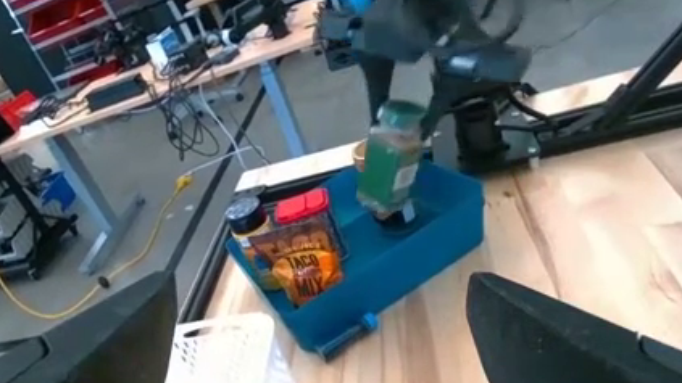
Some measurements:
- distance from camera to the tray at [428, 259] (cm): 54.6
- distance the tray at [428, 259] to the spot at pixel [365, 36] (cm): 23.7
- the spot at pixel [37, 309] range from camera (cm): 240.6
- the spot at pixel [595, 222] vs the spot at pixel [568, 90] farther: spot at pixel [568, 90]
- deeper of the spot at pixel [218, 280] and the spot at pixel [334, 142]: spot at pixel [334, 142]
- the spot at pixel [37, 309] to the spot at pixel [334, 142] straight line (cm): 176.8
